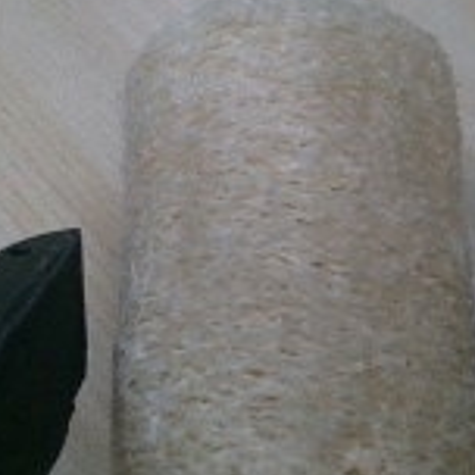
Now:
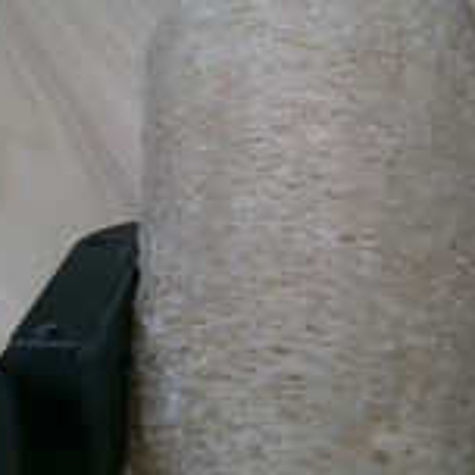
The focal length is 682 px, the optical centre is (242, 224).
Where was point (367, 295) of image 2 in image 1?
moved
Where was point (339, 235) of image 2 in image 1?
moved
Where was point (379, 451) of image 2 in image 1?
moved
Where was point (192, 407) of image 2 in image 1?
moved
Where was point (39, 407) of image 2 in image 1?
on the gripper
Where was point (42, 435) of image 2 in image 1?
on the gripper
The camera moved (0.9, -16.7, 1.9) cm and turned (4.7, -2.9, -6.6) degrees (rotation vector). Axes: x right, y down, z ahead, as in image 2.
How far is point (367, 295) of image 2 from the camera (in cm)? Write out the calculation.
Match in image 1: it moved, so can't triangulate
Depth ≈ 6.3 cm
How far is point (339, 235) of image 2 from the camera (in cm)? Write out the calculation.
Match in image 1: it moved, so can't triangulate
Depth ≈ 6.5 cm
